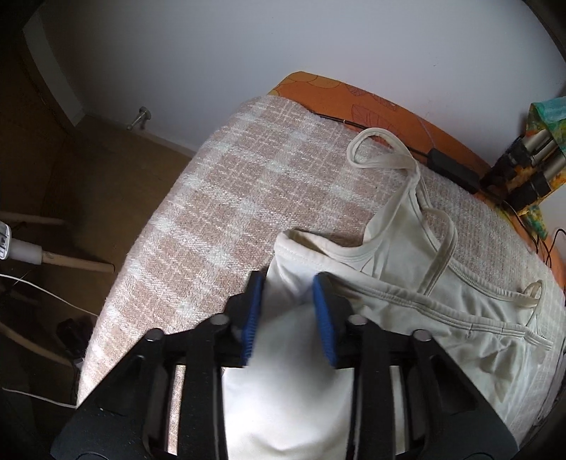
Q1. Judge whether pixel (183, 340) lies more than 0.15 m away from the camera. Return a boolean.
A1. false

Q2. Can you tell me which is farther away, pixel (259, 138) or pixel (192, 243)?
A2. pixel (259, 138)

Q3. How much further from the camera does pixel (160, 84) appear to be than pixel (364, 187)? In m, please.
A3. 0.22 m

